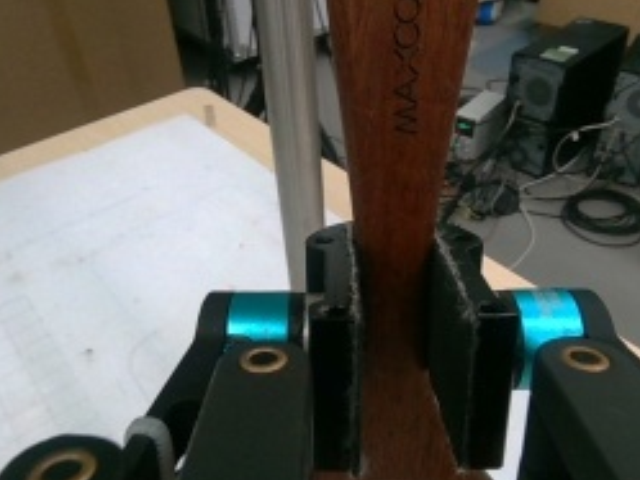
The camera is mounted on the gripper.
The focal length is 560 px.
**Question:** Point to the wooden handle.
**Answer:** [402, 137]

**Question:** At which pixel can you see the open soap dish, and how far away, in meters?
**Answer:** no open soap dish in this image

